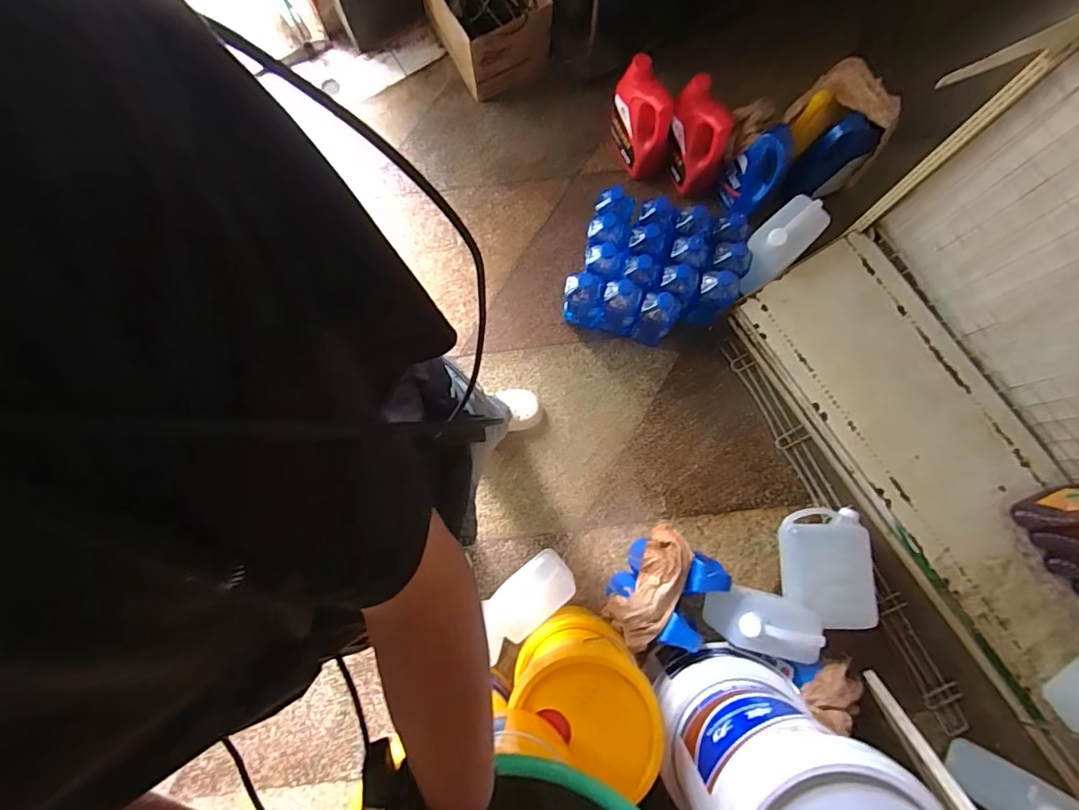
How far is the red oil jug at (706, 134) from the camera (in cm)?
150.1
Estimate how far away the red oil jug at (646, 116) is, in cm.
152.4
